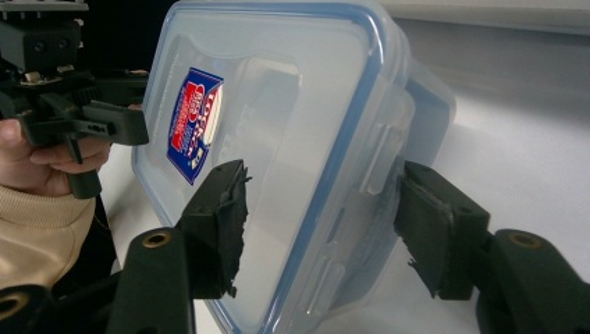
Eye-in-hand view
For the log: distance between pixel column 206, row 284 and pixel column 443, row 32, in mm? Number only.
171
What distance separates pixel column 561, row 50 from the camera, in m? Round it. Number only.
0.13
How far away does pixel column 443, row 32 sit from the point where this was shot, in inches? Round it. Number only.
6
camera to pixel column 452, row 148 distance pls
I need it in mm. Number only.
143
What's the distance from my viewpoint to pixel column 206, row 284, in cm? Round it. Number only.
7
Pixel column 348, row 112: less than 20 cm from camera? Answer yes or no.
yes
